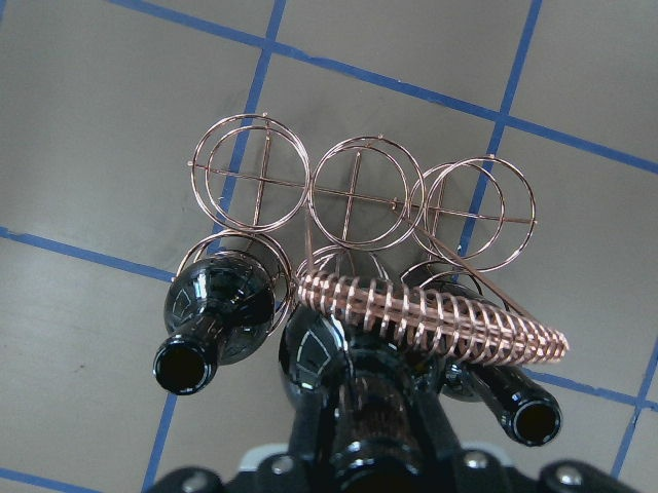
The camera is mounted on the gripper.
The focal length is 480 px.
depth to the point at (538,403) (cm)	22.9
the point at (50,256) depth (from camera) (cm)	45.3
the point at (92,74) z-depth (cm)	43.8
